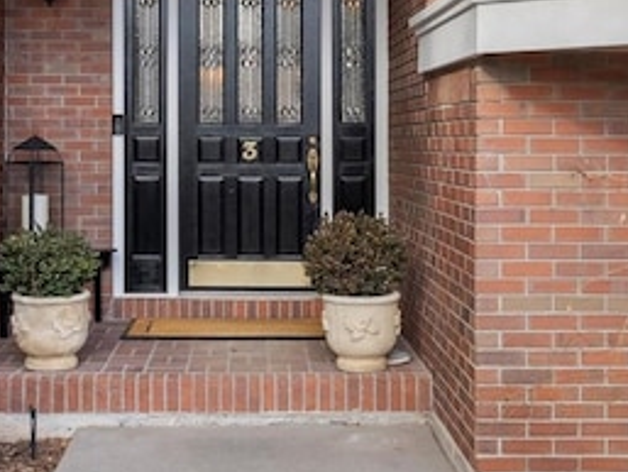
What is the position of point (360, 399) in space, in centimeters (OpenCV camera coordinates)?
(22, 79, 481)

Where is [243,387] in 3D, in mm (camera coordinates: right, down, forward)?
(-354, 734, 4765)

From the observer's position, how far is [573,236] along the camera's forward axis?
3.86 m

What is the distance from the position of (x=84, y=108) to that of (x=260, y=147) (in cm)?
113

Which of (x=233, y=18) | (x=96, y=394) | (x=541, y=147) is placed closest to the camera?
(x=541, y=147)

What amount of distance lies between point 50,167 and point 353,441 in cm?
259

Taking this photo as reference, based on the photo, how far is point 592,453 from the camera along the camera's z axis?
3.95 metres

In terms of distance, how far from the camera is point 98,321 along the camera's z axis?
230 inches

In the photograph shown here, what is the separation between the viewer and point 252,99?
5960 mm

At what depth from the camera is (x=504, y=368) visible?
3.90 m

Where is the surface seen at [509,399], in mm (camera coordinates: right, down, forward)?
(767, 637, 3916)

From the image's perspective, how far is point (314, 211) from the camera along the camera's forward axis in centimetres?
602

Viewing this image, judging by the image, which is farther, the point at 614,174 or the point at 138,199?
the point at 138,199

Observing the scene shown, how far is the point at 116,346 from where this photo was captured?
5.30m

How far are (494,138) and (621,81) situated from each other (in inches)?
21.5

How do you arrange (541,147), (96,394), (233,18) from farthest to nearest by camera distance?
(233,18), (96,394), (541,147)

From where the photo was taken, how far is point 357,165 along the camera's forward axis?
236 inches

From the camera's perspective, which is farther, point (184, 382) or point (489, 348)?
point (184, 382)

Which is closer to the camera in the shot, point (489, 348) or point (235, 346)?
point (489, 348)

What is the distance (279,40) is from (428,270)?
1.94 metres

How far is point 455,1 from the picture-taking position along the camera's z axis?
3928 millimetres

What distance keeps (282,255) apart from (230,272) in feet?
1.12

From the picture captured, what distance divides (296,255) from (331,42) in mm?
1357
